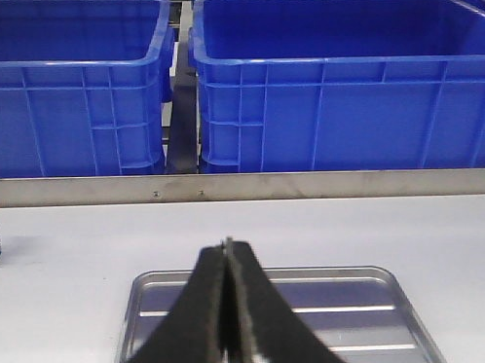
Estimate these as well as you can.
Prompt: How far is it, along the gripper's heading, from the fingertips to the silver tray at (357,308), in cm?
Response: 23

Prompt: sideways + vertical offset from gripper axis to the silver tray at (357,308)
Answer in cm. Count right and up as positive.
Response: (+12, -20)

